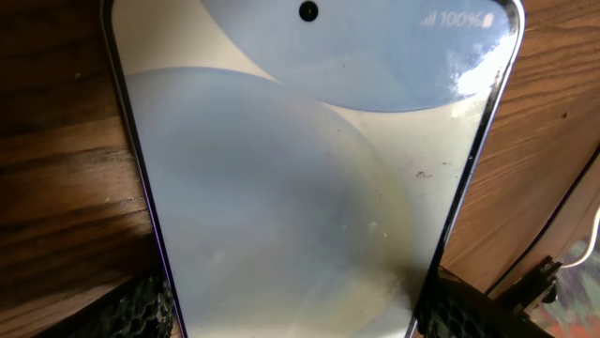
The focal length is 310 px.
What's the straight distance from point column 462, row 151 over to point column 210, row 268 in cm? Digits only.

8.0

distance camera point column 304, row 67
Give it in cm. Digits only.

7.0

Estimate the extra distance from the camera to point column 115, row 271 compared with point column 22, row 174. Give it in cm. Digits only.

2.3

